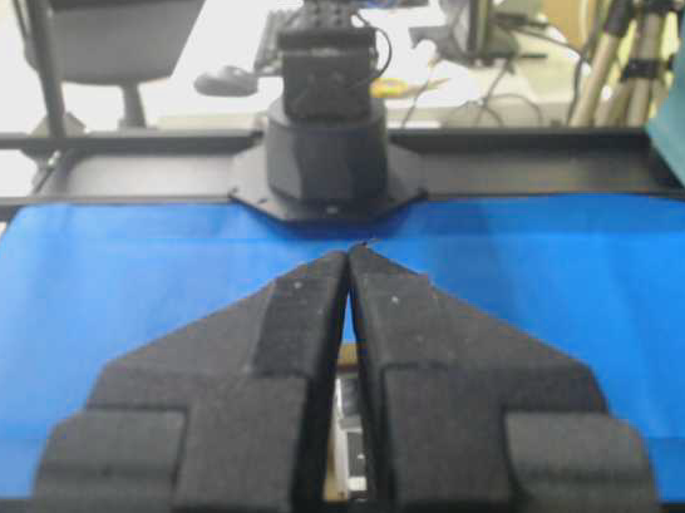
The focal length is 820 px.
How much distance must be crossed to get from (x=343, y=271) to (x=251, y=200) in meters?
0.660

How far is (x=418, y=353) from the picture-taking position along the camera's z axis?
9.6 centimetres

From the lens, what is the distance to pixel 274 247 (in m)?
0.747

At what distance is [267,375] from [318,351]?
0.014 meters

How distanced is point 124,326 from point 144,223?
16.5cm

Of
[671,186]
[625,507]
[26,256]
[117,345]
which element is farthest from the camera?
[671,186]

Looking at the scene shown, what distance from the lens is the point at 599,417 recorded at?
0.265 ft

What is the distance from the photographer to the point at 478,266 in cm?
72.3

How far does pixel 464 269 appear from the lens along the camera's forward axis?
719 millimetres

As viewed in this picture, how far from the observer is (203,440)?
79 millimetres

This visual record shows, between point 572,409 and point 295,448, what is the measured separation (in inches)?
1.09

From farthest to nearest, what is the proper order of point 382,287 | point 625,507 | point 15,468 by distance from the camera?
1. point 15,468
2. point 382,287
3. point 625,507

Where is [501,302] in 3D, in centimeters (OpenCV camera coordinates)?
(13.1, 3.8, 67.6)

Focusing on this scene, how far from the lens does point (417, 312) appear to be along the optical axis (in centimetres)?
11.0

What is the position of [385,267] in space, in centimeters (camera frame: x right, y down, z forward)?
(0.7, 0.2, 13.7)

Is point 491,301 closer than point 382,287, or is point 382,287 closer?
point 382,287

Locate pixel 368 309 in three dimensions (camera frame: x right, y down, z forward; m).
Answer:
(0.004, 0.008, 0.119)

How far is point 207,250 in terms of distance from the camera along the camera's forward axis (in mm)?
743

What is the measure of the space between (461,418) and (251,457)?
0.068ft

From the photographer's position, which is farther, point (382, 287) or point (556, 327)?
point (556, 327)

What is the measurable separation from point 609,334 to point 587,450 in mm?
592

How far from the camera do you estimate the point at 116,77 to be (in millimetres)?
1810
